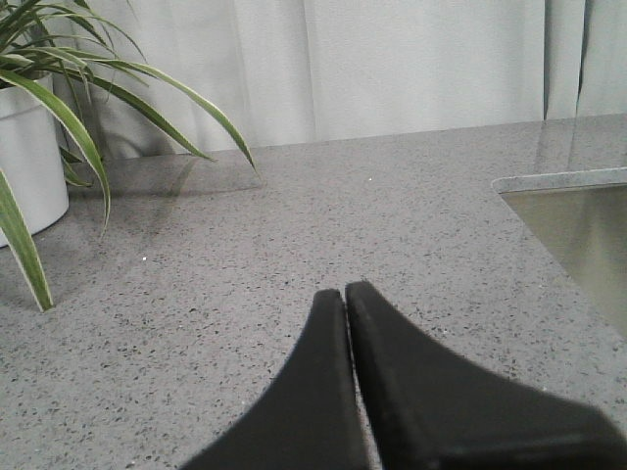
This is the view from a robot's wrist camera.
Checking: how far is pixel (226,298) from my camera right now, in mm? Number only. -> 321
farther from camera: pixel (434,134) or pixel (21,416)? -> pixel (434,134)
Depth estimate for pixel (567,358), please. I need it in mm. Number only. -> 251
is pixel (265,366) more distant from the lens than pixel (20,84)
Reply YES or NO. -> NO.
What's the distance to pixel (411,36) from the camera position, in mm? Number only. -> 573
